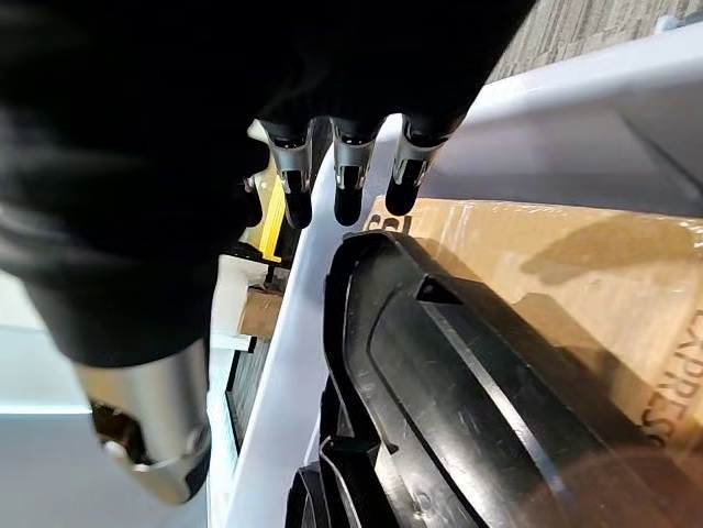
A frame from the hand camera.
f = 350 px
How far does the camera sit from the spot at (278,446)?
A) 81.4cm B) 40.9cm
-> B
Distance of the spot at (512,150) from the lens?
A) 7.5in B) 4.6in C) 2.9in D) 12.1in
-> A
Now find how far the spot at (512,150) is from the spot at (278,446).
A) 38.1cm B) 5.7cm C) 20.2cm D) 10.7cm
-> A
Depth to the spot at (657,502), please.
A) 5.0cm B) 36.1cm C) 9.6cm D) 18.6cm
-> C
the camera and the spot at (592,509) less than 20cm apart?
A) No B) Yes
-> B
